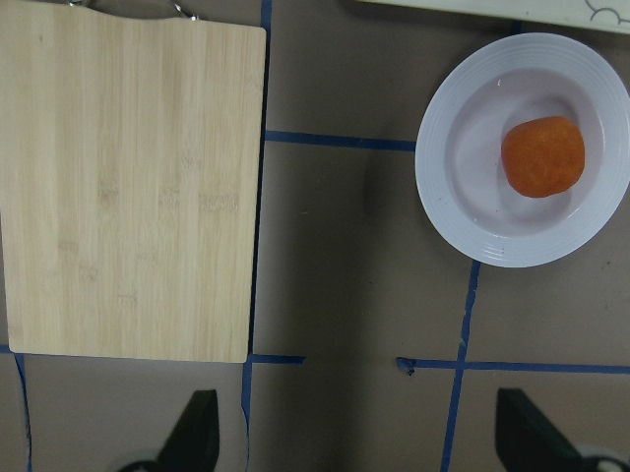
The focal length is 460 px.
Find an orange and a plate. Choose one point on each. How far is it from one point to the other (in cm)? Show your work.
Orange: pixel (543, 157), depth ≈ 41.1 cm
Plate: pixel (530, 76), depth ≈ 43.6 cm
Offset across the image ≈ 8.3 cm
Depth offset = 43.6 - 41.1 = 2.5 cm
Total distance = √(offset across the image² + depth offset²) = √(8.3² + 2.5²) = 8.7 cm
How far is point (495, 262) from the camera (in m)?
0.47
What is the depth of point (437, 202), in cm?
44.8
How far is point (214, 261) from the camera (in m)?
0.46
